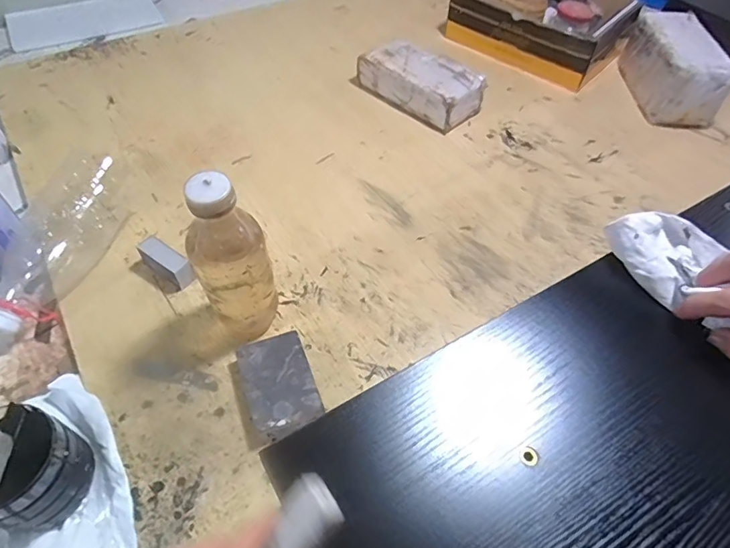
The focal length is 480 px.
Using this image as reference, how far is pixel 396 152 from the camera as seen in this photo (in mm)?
782

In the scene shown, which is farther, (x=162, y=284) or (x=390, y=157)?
(x=390, y=157)

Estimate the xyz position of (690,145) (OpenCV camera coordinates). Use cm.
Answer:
(57.4, -22.7, 84.4)

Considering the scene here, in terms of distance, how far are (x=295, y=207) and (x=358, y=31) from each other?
1.866 ft

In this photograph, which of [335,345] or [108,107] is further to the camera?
[108,107]

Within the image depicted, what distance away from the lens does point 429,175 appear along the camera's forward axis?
753mm

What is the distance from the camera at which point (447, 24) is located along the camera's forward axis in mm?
1054

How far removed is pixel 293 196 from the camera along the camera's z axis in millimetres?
705

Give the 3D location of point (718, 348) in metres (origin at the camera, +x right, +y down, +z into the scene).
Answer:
(0.253, 0.053, 0.342)

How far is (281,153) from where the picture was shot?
0.772 metres

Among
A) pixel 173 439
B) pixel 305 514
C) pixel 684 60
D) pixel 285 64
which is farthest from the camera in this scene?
pixel 285 64

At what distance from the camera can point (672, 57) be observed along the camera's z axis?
843 millimetres

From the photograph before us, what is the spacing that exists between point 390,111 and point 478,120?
158mm

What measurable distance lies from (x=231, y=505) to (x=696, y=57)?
98.8cm

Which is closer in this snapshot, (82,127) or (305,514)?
(305,514)

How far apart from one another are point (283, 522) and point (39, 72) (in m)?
1.010

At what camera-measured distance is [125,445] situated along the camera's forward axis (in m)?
0.472

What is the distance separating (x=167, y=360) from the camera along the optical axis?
1.735 feet

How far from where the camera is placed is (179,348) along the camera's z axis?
538 mm

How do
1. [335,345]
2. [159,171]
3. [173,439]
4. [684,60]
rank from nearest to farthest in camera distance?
[173,439], [335,345], [159,171], [684,60]

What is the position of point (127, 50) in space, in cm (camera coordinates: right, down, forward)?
(-48.1, -45.3, 97.0)

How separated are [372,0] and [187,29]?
17.52 inches

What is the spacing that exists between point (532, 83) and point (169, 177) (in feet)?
2.347
